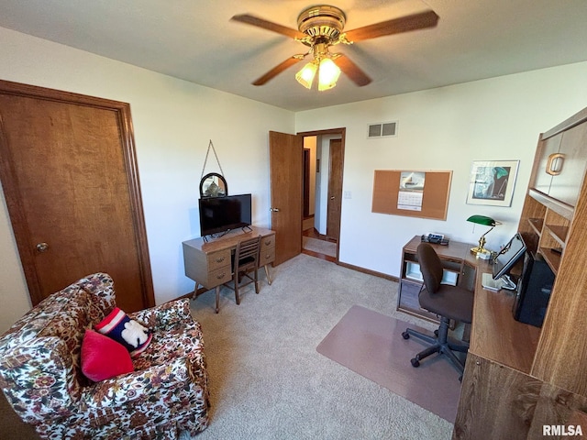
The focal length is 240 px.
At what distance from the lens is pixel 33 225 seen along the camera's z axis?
71.4 inches

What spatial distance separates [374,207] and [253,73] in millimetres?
2242

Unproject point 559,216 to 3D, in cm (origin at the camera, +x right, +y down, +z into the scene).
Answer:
(172, -2, 153)

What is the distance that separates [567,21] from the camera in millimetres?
1405

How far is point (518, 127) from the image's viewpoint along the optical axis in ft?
7.60

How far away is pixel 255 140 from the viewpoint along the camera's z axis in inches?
134

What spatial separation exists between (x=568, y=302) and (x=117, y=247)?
120 inches

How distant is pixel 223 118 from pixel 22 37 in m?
1.65

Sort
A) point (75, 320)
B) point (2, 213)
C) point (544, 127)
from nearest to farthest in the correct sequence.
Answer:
1. point (75, 320)
2. point (2, 213)
3. point (544, 127)

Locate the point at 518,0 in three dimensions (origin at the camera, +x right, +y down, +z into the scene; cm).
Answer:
(117, -114, 123)

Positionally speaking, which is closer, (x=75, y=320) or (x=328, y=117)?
(x=75, y=320)

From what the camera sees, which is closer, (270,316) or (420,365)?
(420,365)

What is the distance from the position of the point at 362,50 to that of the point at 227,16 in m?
1.01

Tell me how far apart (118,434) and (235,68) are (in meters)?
2.68

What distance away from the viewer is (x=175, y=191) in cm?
262

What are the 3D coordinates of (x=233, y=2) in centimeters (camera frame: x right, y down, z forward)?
(-33, -119, 128)

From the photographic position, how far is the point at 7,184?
5.45 feet

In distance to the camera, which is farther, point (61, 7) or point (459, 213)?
point (459, 213)

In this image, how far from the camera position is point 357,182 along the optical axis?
346 cm

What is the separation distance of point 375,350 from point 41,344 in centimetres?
220

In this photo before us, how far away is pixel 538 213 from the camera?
6.34ft

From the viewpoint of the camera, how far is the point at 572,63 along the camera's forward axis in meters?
2.02

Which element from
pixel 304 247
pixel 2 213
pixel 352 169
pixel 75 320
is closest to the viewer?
pixel 75 320
